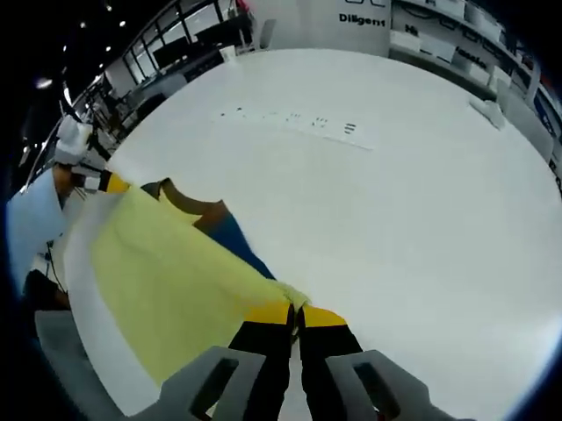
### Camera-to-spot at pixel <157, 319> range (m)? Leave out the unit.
0.141

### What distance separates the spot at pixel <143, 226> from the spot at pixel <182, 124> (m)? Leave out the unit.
0.246

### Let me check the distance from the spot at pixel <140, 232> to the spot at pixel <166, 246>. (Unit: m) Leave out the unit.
0.056

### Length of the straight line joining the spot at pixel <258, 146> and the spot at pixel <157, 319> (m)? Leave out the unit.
0.244

